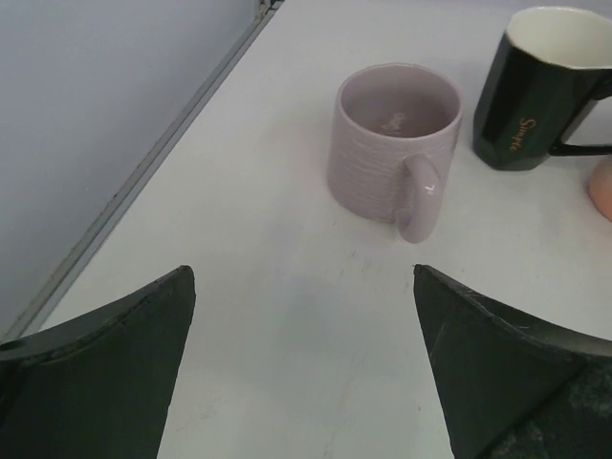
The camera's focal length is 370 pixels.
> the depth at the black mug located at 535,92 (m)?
0.261 m
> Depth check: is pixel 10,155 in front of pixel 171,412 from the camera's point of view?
No
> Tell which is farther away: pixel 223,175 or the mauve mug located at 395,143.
Pixel 223,175
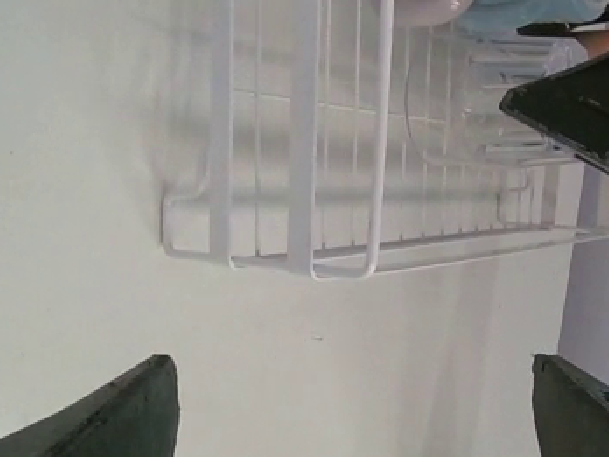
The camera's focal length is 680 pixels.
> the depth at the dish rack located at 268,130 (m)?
0.420 m
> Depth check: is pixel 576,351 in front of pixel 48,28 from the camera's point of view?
No
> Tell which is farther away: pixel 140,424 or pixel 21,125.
Pixel 21,125
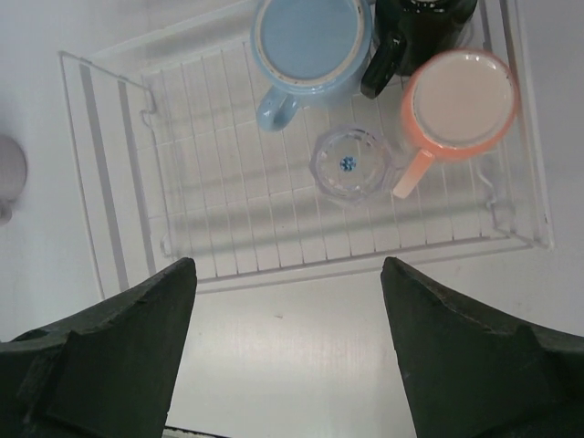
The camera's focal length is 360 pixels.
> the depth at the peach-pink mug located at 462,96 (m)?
0.263 m
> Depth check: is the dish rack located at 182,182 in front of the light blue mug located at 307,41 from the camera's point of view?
No
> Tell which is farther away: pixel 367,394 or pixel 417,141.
Pixel 367,394
